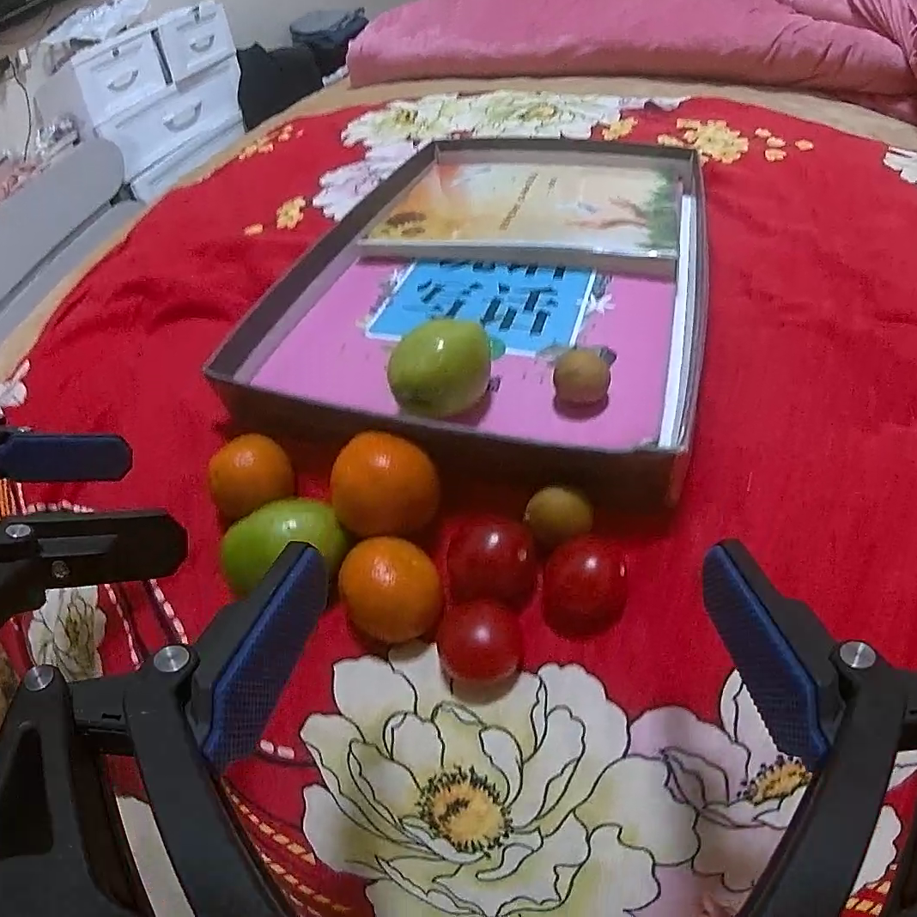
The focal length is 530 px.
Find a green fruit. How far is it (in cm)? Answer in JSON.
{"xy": [440, 364], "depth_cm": 20.9}
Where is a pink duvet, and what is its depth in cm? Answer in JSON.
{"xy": [769, 31], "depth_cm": 54.9}
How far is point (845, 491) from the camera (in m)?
0.18
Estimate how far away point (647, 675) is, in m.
0.15
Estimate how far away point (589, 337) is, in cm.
26.1
